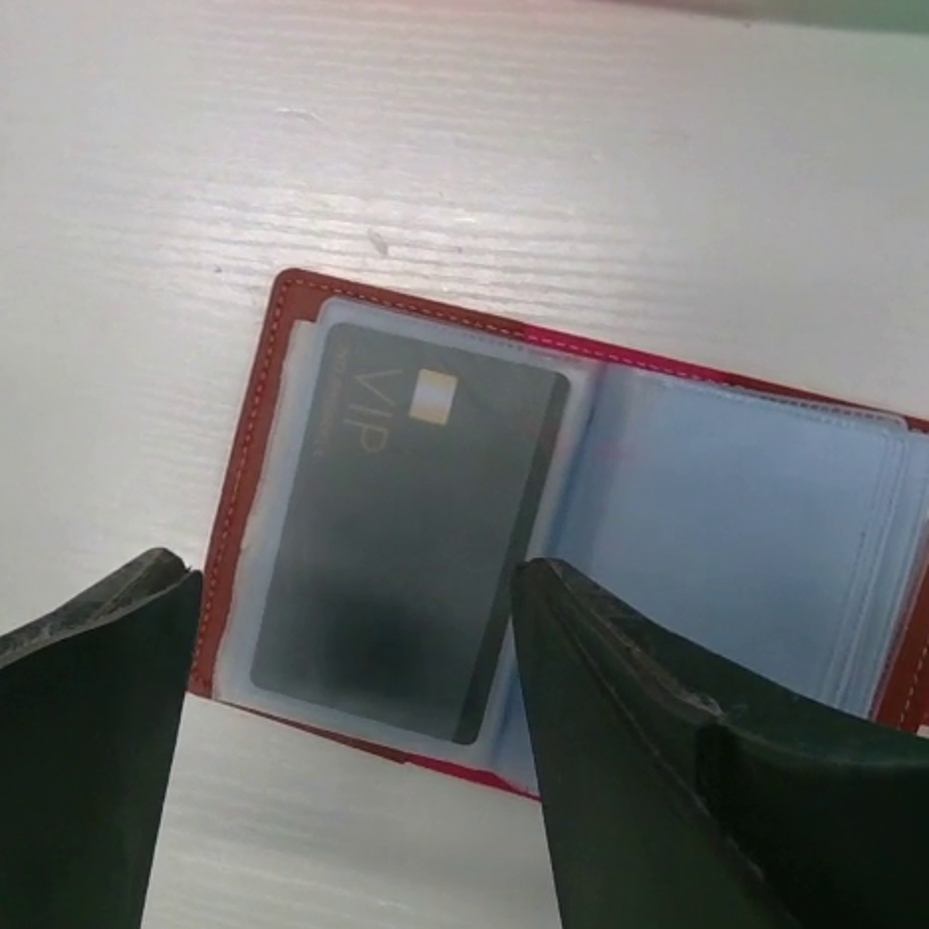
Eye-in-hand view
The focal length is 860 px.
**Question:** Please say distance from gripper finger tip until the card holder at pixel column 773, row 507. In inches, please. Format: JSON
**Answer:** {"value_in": 3.7}

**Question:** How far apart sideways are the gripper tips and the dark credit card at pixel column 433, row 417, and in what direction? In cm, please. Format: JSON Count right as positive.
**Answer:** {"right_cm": 1.7}

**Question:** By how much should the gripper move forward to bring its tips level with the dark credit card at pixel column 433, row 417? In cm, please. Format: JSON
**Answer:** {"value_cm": 5.0}

